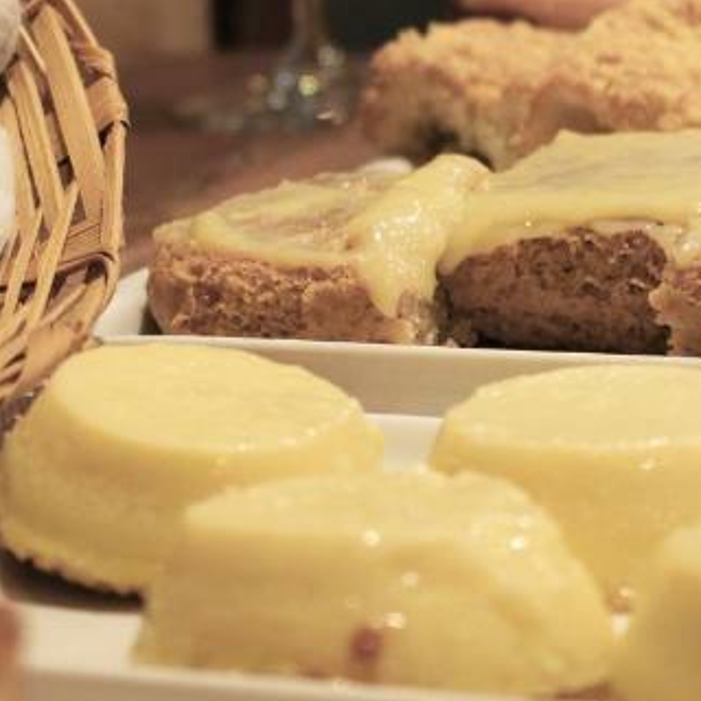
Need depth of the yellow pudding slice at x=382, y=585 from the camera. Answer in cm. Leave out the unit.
63.5
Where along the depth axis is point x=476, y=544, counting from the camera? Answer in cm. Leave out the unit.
63.7
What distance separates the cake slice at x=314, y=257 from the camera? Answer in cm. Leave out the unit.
80.2
